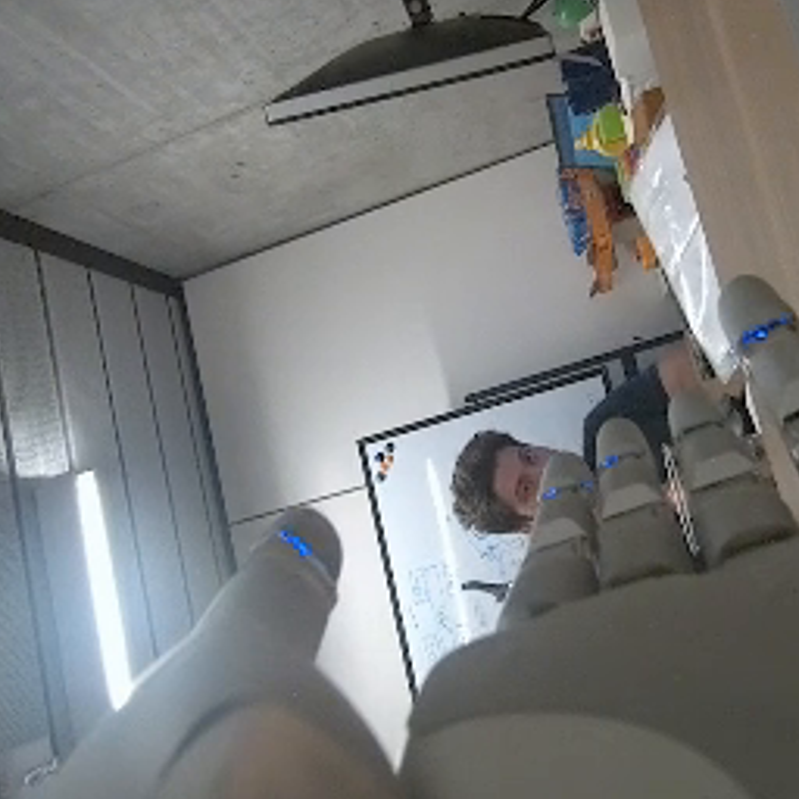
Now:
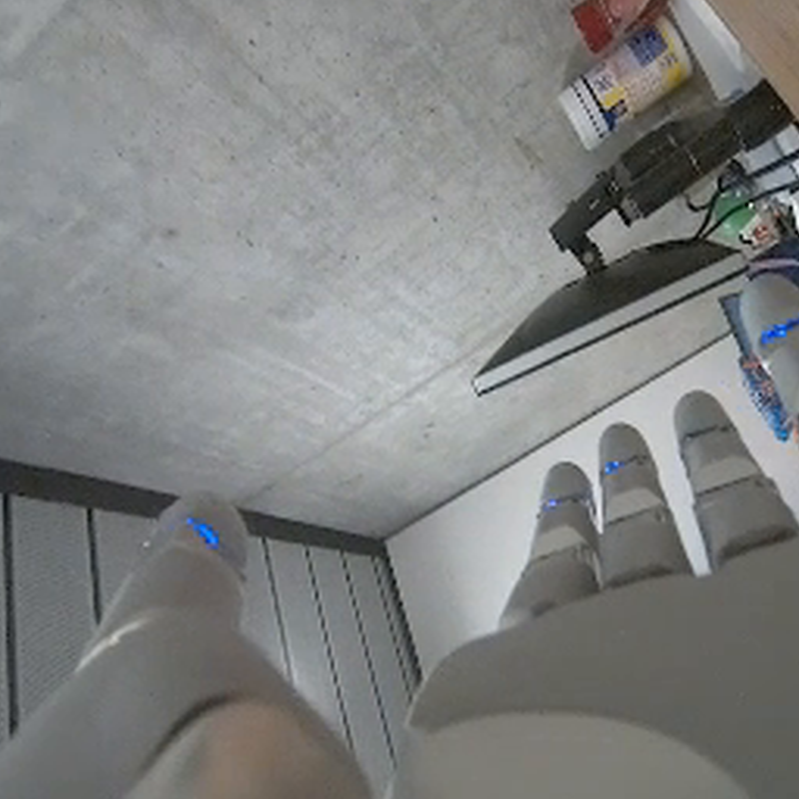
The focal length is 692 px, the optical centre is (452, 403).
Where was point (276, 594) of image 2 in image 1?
[48, 317]
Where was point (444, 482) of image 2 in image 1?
[255, 230]
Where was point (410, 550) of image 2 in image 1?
[209, 298]
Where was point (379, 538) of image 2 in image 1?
[175, 277]
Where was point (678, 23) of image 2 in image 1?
out of view
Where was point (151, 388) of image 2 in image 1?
out of view
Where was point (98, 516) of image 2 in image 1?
out of view
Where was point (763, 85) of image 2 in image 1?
out of view
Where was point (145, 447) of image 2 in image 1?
out of view
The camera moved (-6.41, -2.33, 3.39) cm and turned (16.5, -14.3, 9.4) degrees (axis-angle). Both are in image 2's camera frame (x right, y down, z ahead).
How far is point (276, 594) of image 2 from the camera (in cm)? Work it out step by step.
Match in image 1: (48, 317)
Lens distortion: small, but non-square pixels can throw off triangulation
Depth ≈ 210.3 cm
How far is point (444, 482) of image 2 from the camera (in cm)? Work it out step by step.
Match in image 1: (255, 230)
Lens distortion: small, but non-square pixels can throw off triangulation
Depth ≈ 248.4 cm
